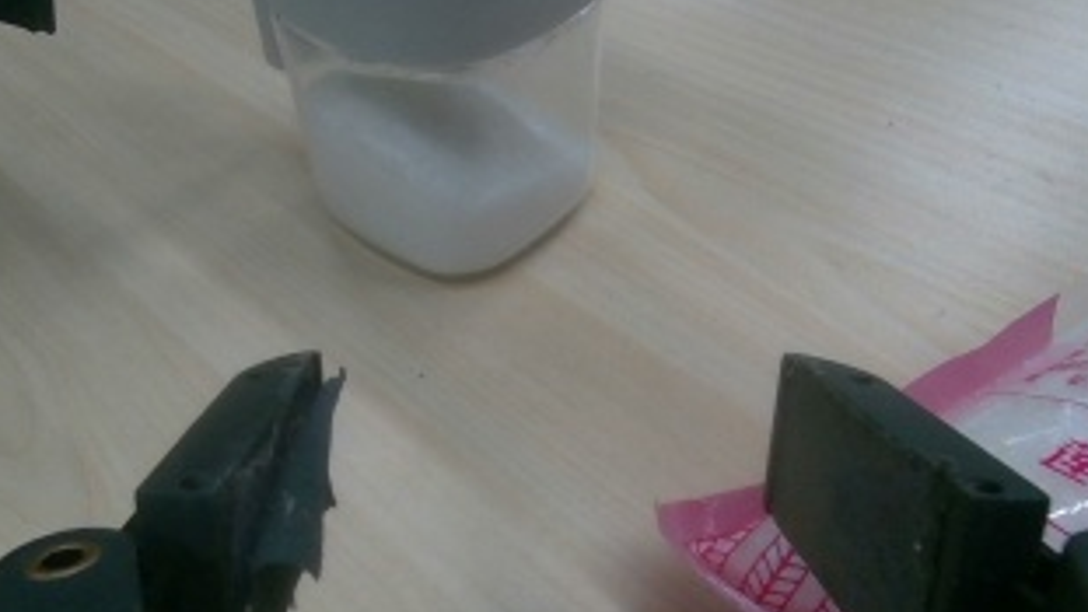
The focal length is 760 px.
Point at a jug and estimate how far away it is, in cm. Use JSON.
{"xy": [449, 99], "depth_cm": 18.5}
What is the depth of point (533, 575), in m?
0.163
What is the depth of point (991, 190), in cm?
23.4
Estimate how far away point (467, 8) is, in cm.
15.4
